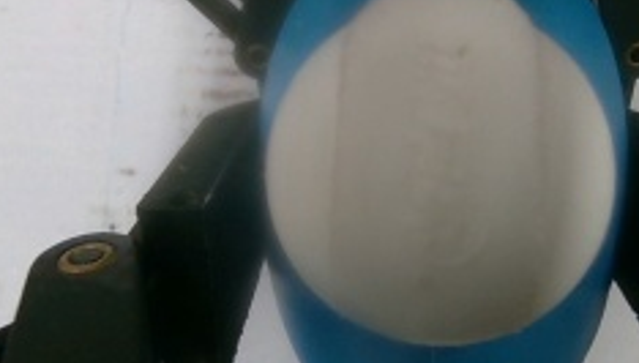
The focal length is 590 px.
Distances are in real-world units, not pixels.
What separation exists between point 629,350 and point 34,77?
353 millimetres

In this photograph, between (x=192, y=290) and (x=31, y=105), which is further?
(x=31, y=105)

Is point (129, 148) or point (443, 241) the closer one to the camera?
point (443, 241)

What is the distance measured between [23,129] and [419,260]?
1.096 feet

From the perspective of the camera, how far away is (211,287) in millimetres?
76

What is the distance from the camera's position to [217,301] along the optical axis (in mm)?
78

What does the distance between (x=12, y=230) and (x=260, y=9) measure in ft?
0.97

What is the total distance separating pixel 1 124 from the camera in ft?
1.14

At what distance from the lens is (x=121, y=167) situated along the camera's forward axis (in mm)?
337

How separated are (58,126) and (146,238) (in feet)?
0.97

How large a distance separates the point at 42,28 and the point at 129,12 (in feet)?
0.17

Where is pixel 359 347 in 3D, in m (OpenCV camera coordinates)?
(0.005, 0.021, 0.078)

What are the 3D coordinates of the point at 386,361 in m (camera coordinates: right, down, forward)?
(0.009, 0.023, 0.078)

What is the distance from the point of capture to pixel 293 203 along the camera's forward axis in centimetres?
6.6

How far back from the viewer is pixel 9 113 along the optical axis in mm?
346

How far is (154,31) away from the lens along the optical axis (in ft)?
1.08

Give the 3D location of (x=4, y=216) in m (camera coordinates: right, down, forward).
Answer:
(-0.175, 0.019, 0.348)

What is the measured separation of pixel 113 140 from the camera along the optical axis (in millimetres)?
337

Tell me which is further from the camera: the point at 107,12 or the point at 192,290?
the point at 107,12

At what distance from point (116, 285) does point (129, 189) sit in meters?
0.28

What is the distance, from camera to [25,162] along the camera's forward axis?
34.5 cm
